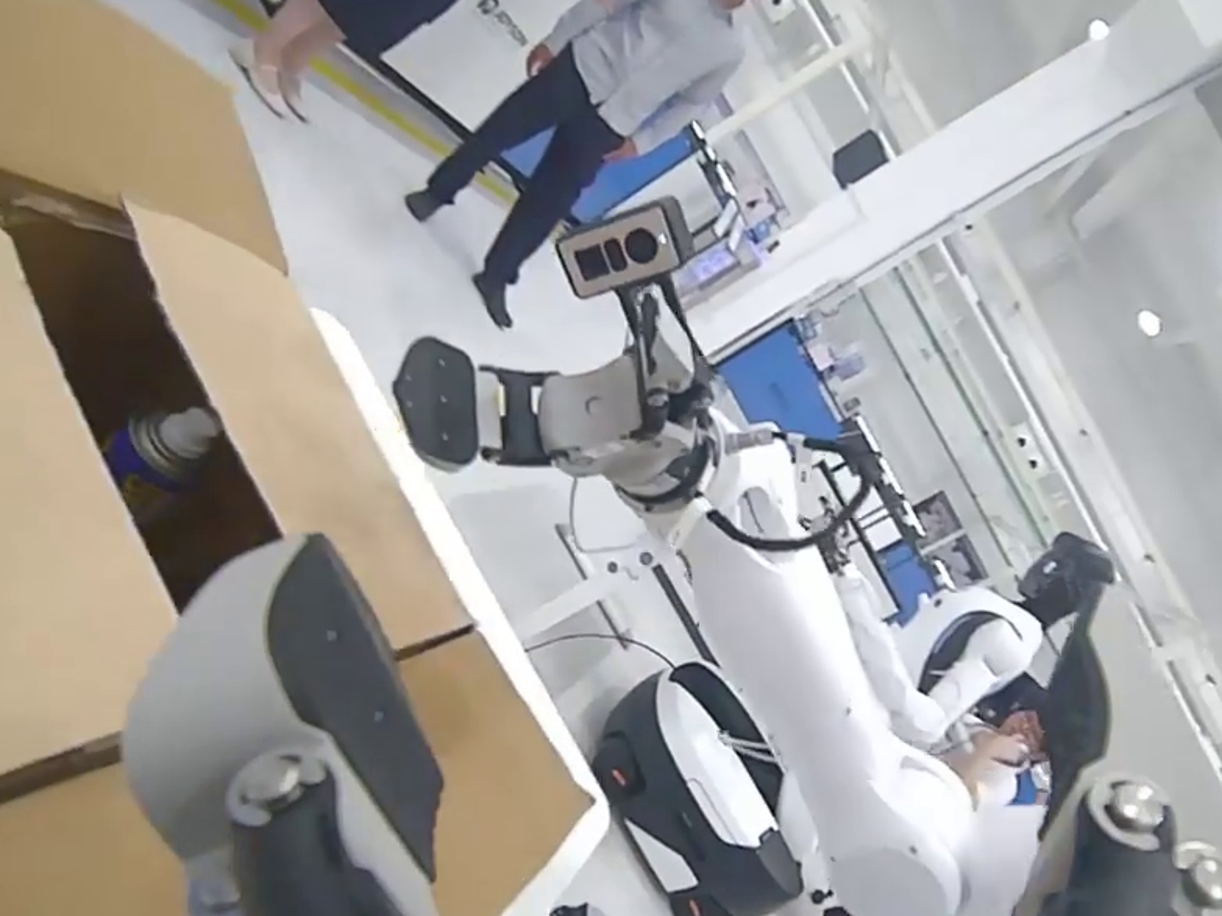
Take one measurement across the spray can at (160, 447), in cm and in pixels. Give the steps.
Actual span ~ 3.8 cm
Opposite edges: (140, 417), (186, 485)
Apparent span = sqrt((186 - 140)**2 + (485 - 417)**2) = 82 px
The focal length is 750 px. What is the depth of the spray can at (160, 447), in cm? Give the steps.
Distance from the camera = focal length * actual span / apparent span = 750 * 3.8 / 82 = 34.8 cm
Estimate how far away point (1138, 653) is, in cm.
10.6
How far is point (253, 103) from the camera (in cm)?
215.0
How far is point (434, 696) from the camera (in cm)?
35.4
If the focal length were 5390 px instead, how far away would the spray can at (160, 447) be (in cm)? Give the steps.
Distance from the camera = focal length * actual span / apparent span = 5390 * 3.8 / 82 = 249.8 cm
